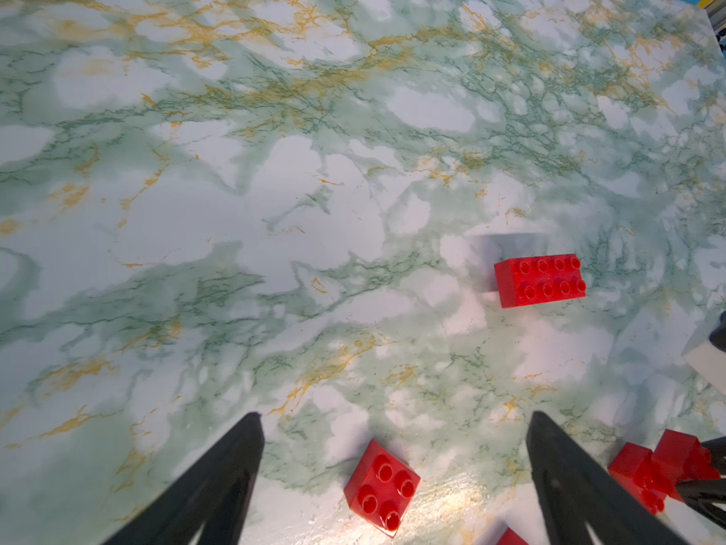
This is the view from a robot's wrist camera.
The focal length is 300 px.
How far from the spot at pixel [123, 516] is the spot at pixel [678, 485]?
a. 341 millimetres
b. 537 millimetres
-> a
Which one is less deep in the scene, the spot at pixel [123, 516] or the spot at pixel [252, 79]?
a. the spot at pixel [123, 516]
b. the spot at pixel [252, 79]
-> a
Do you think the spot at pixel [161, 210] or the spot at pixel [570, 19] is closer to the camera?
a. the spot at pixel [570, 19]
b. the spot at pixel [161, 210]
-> b
